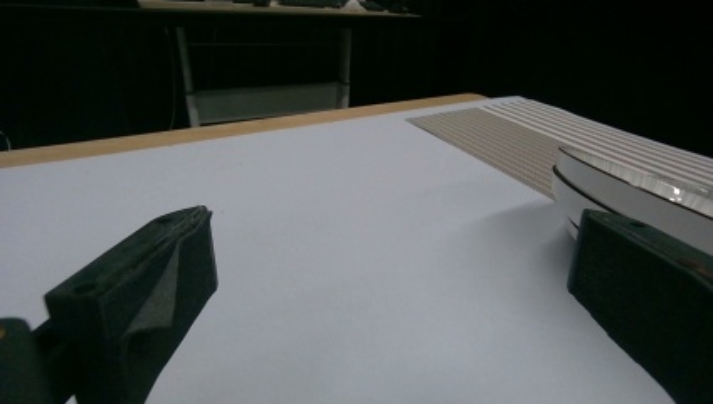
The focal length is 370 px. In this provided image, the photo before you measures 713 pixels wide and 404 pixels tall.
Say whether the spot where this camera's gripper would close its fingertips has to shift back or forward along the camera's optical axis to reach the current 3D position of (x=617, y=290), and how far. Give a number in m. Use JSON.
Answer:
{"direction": "back", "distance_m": 0.038}

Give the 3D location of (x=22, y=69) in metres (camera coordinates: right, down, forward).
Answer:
(-1.197, -0.474, 1.303)

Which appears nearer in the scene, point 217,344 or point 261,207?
point 217,344

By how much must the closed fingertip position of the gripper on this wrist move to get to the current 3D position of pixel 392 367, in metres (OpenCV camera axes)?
(0.009, 0.080, 0.076)

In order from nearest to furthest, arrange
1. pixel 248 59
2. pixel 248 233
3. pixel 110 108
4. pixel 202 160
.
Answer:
pixel 248 233, pixel 202 160, pixel 110 108, pixel 248 59

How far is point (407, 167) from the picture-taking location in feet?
1.286

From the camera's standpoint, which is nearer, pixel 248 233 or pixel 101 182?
pixel 248 233

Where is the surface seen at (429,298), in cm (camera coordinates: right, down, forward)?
(4.8, 6.2, 23.2)

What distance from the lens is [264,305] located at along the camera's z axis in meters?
0.217

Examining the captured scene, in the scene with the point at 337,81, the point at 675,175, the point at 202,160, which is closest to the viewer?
the point at 202,160

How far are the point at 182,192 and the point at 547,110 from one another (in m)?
0.569

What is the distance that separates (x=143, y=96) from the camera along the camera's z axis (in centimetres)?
149.6

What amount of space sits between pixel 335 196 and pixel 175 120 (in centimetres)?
151.6

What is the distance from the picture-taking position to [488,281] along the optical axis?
0.250 metres

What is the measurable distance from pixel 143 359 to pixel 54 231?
274 mm

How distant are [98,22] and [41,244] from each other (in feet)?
3.303

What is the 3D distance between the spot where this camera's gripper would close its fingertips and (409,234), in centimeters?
18.1

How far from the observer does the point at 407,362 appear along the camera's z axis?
19.2 centimetres

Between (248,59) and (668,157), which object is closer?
(668,157)

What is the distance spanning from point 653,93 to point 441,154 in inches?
29.09

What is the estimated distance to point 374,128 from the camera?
48.3cm

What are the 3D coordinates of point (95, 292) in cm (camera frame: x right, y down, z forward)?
(-3.8, 1.3, 5.3)

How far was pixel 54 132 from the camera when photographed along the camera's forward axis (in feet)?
4.647

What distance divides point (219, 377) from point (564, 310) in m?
0.209

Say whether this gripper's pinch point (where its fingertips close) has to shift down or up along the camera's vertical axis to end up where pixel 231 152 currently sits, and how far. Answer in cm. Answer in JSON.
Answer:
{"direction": "up", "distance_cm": 6.0}

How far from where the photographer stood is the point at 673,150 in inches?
18.90

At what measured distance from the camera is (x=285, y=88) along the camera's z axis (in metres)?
1.691
